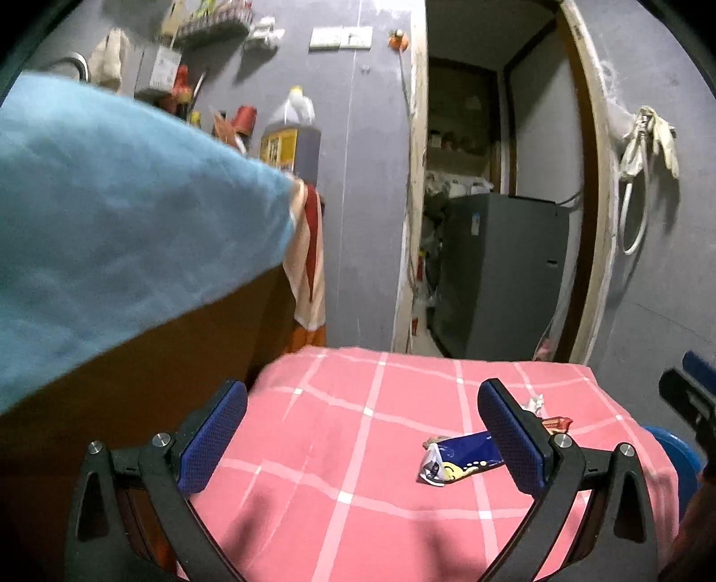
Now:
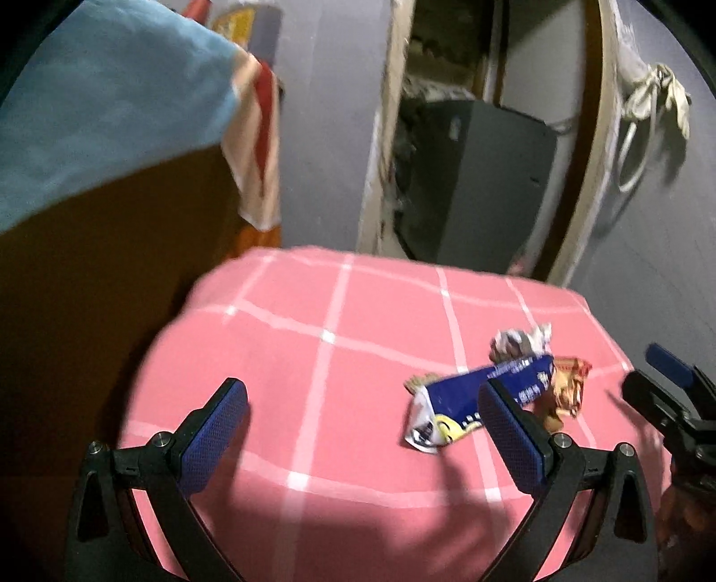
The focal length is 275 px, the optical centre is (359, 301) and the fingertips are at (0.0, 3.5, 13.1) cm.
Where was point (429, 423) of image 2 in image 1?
[436, 463]
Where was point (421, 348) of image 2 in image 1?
[438, 420]
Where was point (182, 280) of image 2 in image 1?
[251, 369]
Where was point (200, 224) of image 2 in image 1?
[267, 324]
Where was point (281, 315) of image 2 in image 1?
[335, 396]
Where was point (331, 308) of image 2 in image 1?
[371, 393]
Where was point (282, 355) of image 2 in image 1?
[335, 423]
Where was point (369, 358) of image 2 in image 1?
[398, 427]
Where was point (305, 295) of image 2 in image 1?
[352, 383]
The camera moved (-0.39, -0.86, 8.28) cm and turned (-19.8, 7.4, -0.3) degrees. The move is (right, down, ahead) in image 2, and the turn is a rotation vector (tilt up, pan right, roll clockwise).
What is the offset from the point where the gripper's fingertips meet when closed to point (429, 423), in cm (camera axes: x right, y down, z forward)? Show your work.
In image 1: (436, 463)
Lens distortion: too large to triangulate
Depth by eye ≈ 13.2 cm
Right of the camera ≈ 3.7 cm
Down from the camera ≈ 6.5 cm
From the fingertips = (right, down, depth) - fingertips = (3.7, 6.5, 13.2) - (0.0, 3.5, 13.1) = (3.7, 3.0, 0.1) cm
Between the fingers? no
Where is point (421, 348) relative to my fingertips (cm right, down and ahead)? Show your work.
In image 1: (438, 420)
Lens distortion: too large to triangulate
Depth by eye ≈ 20.8 cm
Right of the camera = (x - centre x) · depth / focal length = (421 - 359) · 20.8 / 275 = 4.7 cm
Down from the camera = (y - centre y) · depth / focal length = (348 - 301) · 20.8 / 275 = 3.6 cm
From the fingertips = (right, down, depth) - fingertips = (4.7, 3.6, 20.8) - (0.0, 3.5, 13.1) = (4.7, 0.1, 7.7) cm
Between the fingers? no
